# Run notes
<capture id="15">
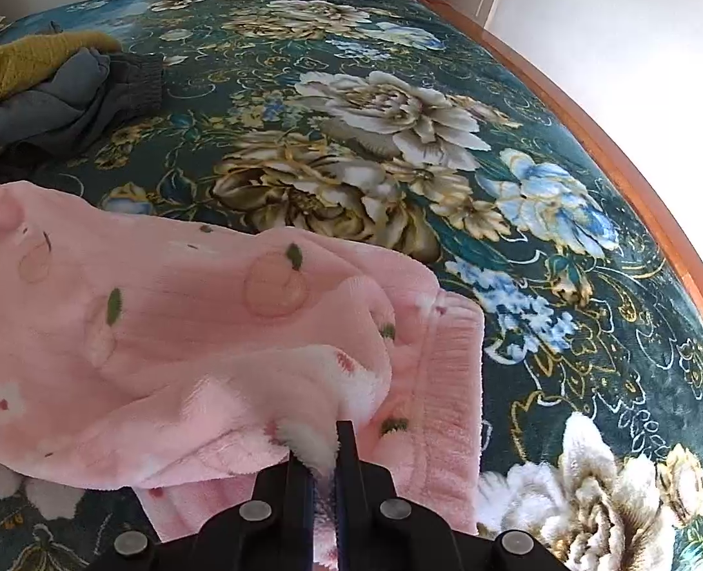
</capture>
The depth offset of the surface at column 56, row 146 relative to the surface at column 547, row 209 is -4 in.
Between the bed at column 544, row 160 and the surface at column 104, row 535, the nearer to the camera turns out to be the surface at column 104, row 535.
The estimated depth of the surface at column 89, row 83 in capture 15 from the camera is 13 in.
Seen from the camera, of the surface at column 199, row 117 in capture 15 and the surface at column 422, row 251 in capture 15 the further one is the surface at column 199, row 117 in capture 15.
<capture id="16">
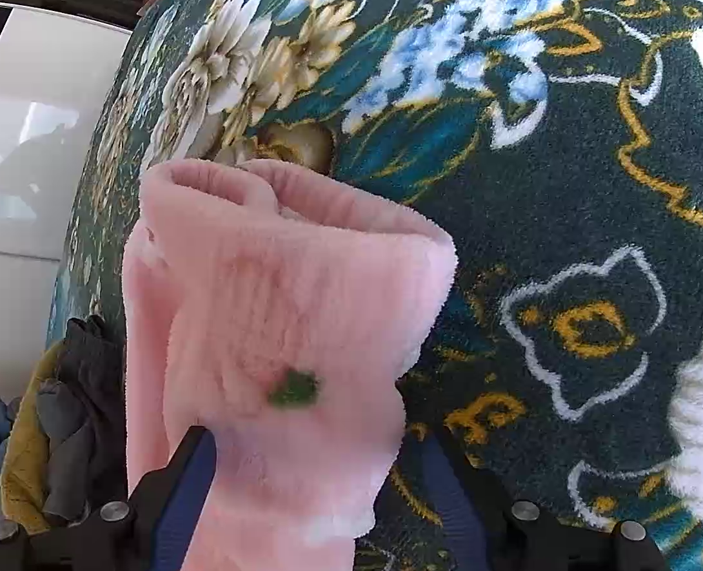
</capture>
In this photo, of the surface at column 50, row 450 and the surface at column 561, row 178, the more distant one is the surface at column 50, row 450.
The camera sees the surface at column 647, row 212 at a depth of 4 in.
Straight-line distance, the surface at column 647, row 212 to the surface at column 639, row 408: 2 in.
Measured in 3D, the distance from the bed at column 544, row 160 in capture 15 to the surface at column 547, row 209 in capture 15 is 5 in.
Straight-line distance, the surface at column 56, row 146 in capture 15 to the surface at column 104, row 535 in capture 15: 16 in.
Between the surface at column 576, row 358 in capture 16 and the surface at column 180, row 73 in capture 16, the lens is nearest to the surface at column 576, row 358 in capture 16.
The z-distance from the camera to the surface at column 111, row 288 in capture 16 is 20 in.
